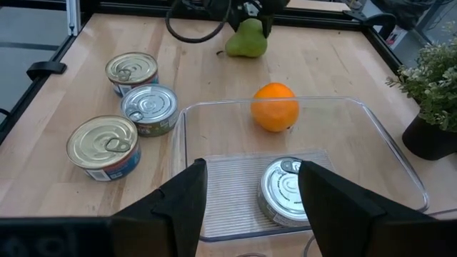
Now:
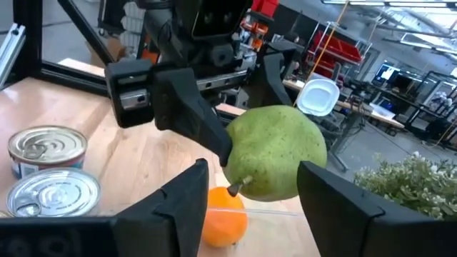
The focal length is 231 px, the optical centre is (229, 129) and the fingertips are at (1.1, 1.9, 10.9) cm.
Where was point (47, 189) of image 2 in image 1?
[141, 101]
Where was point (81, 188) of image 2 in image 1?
[163, 98]
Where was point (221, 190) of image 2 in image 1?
[272, 85]
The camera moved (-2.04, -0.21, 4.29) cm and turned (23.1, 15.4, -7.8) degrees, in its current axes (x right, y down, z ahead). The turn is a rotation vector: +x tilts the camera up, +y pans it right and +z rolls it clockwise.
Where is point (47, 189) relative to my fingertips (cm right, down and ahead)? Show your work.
In image 1: (141, 101)
Lens distortion: small
Corrected for the turn = (141, 101) rotated by (-23.1, -15.4, 7.8) degrees = (55, 180)
Shift in y = 180 − 189 = -9 px, too small to triangulate
Depth by eye ≈ 25.8 cm
Right of the camera ≈ -20.6 cm
Down from the camera ≈ 6.7 cm
Offset = (right, down, depth) − fingertips = (-20.6, 6.7, 25.8) − (1.1, 1.9, 10.9) = (-21.7, 4.8, 14.9) cm
If I closed now, would that point be between the fingertips? no
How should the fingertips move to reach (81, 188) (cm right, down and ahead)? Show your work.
In image 1: (163, 98)
Lens distortion: small
Corrected for the turn = (163, 98) rotated by (-23.1, -15.4, 7.8) degrees = (84, 180)
Shift in y = 180 − 188 = -8 px, too small to triangulate
Depth by eye ≈ 27.3 cm
Right of the camera ≈ -17.8 cm
Down from the camera ≈ 7.0 cm
Offset = (right, down, depth) − fingertips = (-17.8, 7.0, 27.3) − (1.1, 1.9, 10.9) = (-18.9, 5.1, 16.4) cm
If I closed now, would that point be between the fingertips? no
